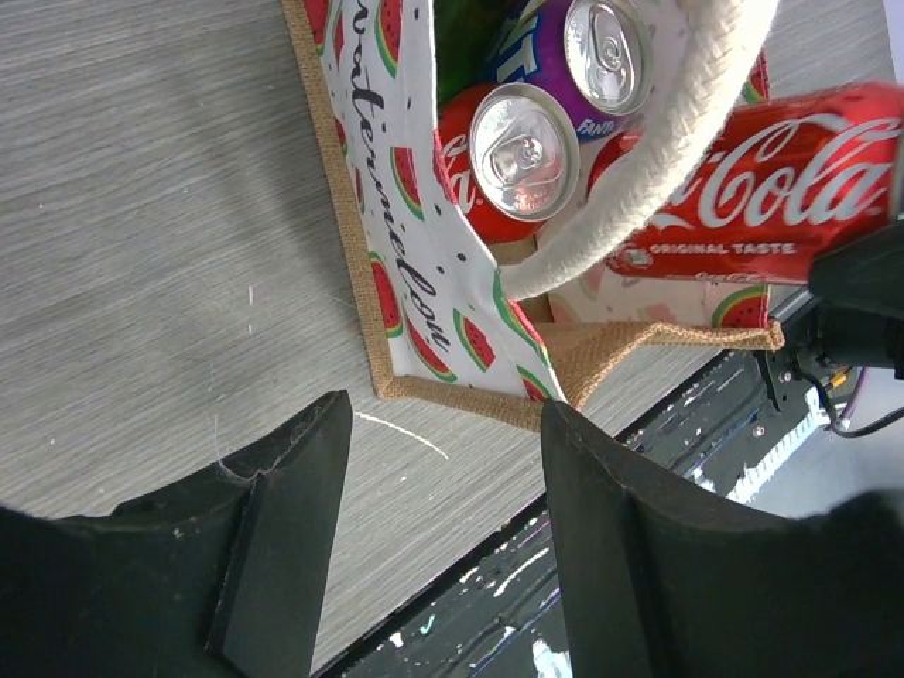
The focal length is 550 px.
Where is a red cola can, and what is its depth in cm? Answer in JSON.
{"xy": [801, 173], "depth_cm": 16.3}
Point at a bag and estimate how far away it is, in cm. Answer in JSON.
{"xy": [447, 342], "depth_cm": 23.5}
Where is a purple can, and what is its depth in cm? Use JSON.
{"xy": [585, 50], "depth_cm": 22.9}
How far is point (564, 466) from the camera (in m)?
0.117
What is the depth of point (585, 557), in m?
0.099
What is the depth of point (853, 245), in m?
0.157
